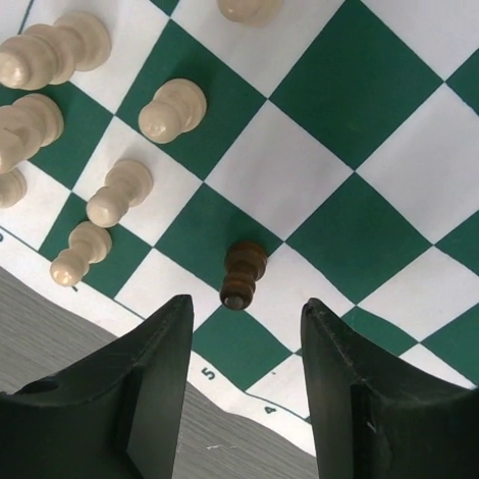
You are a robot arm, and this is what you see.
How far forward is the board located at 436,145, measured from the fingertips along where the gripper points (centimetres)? about 3.1 cm
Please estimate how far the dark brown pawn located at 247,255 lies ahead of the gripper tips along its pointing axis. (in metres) about 0.020 m
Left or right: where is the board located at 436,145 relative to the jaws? right
